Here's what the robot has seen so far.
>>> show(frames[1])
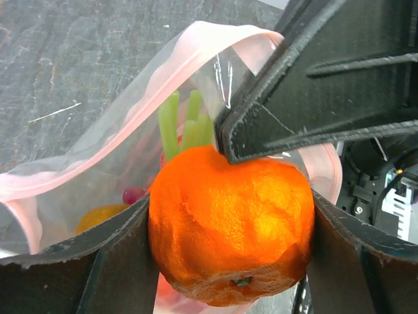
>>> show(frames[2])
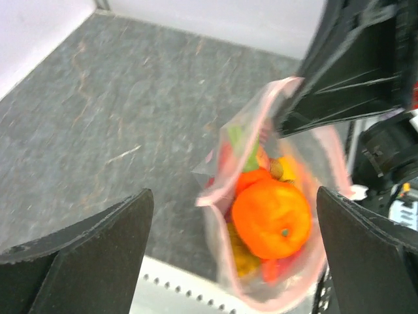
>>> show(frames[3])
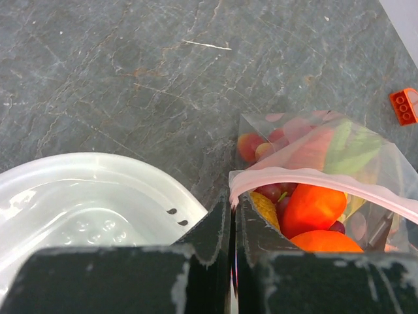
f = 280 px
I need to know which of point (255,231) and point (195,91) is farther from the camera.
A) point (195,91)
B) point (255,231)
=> A
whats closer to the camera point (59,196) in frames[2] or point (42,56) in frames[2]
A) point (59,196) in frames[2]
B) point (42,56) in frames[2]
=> A
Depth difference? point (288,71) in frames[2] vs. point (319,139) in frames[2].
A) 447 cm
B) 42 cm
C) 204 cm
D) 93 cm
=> B
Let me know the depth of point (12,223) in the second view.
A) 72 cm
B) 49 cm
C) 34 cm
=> B
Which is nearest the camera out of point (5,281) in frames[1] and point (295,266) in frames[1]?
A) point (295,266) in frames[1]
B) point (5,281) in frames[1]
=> B
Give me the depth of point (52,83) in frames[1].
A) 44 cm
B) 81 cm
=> A
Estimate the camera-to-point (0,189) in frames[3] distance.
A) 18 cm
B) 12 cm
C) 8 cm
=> A
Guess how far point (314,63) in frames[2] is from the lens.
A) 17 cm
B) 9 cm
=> A
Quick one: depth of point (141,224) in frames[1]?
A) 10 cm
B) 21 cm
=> A
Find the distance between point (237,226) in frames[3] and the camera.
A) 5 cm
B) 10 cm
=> B
